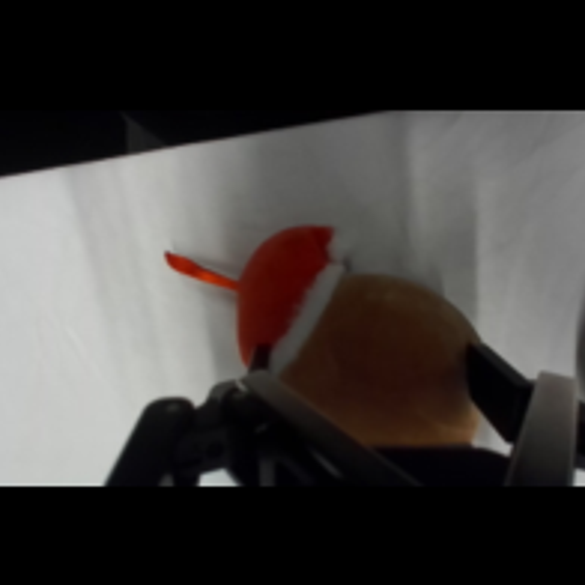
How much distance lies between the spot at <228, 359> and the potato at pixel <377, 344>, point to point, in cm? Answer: 10.4 cm
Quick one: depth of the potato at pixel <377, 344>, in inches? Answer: 5.6 in
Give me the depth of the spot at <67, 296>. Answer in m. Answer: 0.210 m
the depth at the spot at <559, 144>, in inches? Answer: 7.5 in
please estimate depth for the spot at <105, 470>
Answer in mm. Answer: 230 mm
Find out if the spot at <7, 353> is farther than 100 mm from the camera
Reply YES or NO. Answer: YES
